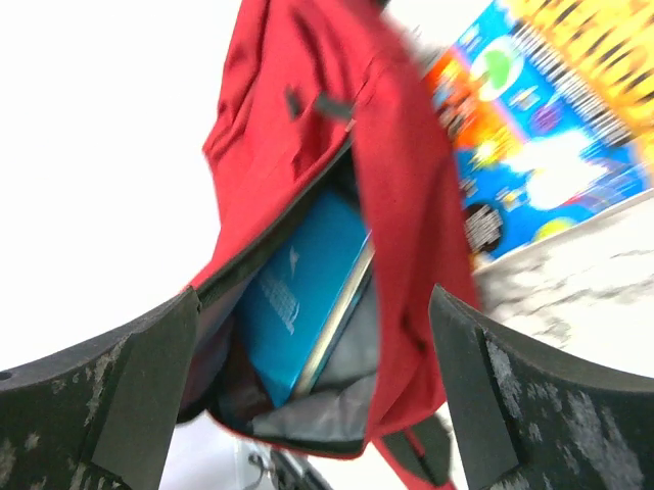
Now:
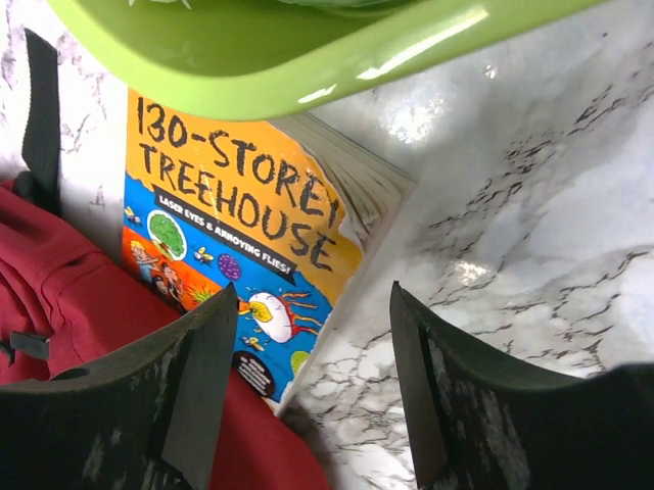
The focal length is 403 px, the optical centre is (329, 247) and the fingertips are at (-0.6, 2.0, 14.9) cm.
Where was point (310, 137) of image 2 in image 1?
out of view
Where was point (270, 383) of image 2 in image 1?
[493, 242]
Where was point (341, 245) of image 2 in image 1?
out of view
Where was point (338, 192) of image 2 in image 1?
out of view
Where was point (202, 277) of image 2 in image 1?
[501, 122]
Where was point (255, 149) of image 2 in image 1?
out of view
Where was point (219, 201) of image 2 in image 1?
[593, 48]
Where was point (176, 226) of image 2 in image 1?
[512, 65]
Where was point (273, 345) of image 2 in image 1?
[526, 210]
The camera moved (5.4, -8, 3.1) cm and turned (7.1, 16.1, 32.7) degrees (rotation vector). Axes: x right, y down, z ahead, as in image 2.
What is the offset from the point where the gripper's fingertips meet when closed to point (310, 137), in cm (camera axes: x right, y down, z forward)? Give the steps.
In image 1: out of view, so can't triangulate
Depth by eye ~ 14.8 cm
Right of the camera = (x - centre x) * depth / focal length = (310 - 329) * 14.8 / 403 = -0.7 cm
Down from the camera = (y - centre y) * depth / focal length = (137 - 247) * 14.8 / 403 = -4.0 cm
Offset = (right, down, depth) - fingertips = (-0.7, -4.0, 14.8) - (-0.6, 2.0, 14.9) = (-0.1, -6.0, -0.1) cm
Would closing now pinch that exact spot? no
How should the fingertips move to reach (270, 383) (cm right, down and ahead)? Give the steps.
In image 1: (493, 242)
Lens distortion: small
With the camera's turn undone = (493, 242) rotated by (-7.1, -16.1, -32.7) degrees = (364, 237)
Disparity in y = 237 - 383 = -146 px
Pixels from centre = 237 - 247 = -10 px
Depth = (focal length * move down - pixels from centre * move ahead) / disparity = (403 * (-8) - (-10) * 3.1) / (-146) = (-3224 - (-31)) / (-146) = -3193 / (-146) = 21.9 cm
Right of the camera = (x - centre x) * depth / focal length = (270 - 329) * 21.9 / 403 = -3.2 cm
Down from the camera = (y - centre y) * depth / focal length = (383 - 247) * 21.9 / 403 = 7.4 cm
Offset = (right, down, depth) - fingertips = (-3.2, 7.4, 21.9) - (-0.6, 2.0, 14.9) = (-2.6, 5.4, 7.0) cm
Would closing now pinch that exact spot? no
